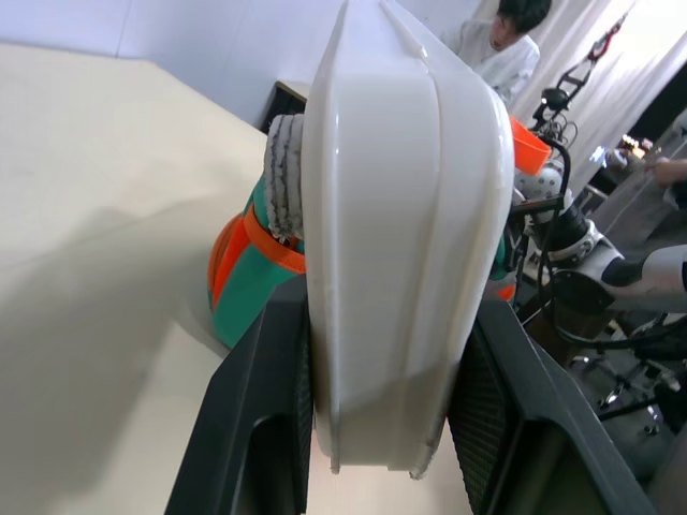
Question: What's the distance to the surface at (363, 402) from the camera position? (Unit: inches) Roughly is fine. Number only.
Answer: 3

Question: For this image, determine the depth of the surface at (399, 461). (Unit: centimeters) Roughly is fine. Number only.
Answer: 8

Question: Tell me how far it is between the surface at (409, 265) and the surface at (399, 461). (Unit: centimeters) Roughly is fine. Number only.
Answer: 4

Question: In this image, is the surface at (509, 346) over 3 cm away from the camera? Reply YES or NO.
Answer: YES

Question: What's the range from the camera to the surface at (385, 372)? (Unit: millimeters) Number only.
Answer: 67

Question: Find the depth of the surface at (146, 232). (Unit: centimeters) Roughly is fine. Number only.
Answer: 38

